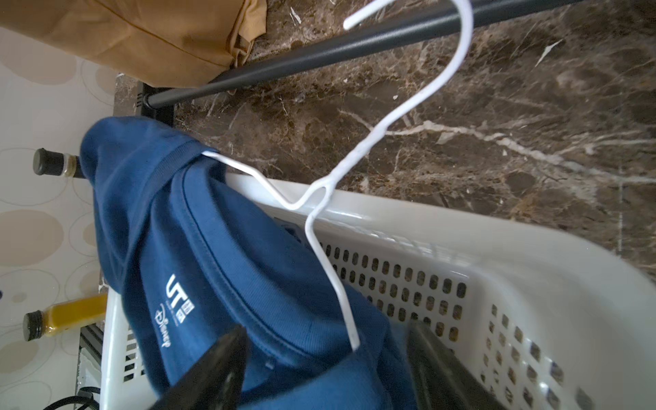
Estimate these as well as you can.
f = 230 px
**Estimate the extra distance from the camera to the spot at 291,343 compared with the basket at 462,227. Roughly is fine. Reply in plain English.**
Depth difference is 3 cm.

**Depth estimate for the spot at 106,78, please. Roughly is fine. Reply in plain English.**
The depth is 53 cm.

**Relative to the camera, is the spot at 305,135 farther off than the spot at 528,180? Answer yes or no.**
Yes.

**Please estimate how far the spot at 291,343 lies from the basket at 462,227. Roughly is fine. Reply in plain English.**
Roughly 10 cm in a straight line.

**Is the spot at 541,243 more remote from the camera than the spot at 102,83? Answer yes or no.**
No.

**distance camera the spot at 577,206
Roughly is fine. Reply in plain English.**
15 cm or so.

